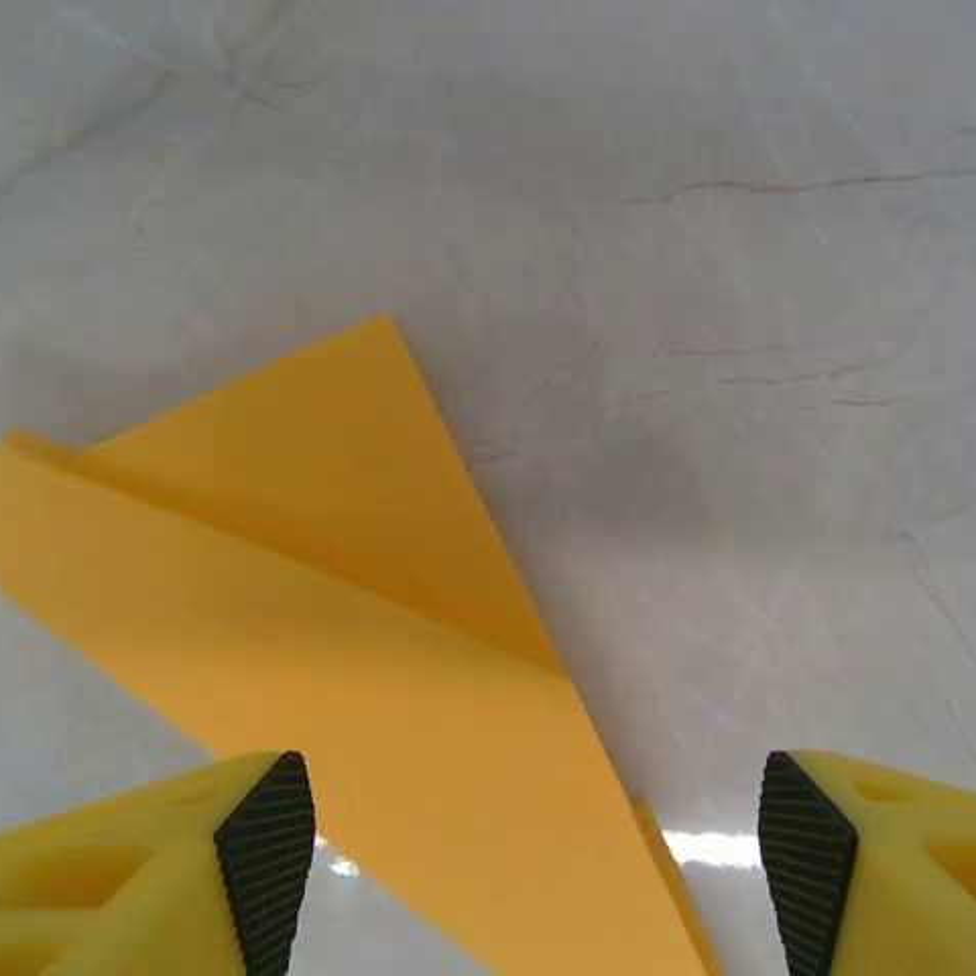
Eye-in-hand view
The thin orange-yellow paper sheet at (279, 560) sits 5.7 centimetres from the gripper's fingertips.
